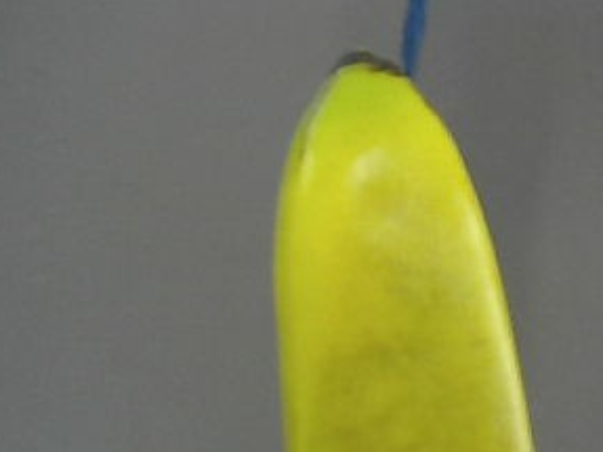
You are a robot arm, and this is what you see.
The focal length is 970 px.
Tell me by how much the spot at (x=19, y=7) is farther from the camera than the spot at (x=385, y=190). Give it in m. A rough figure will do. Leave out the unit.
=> 0.39
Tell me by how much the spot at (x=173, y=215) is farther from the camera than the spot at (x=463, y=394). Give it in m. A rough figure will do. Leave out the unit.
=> 0.33
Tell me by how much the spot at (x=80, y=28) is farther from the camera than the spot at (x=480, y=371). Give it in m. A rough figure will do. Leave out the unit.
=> 0.37
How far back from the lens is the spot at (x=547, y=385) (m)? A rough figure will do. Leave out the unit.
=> 0.38
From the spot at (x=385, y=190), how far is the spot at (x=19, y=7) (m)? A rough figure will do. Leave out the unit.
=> 0.43
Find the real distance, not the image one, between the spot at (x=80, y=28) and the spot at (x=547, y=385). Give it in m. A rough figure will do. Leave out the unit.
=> 0.30
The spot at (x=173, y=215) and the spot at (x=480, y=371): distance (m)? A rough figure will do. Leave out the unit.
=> 0.34
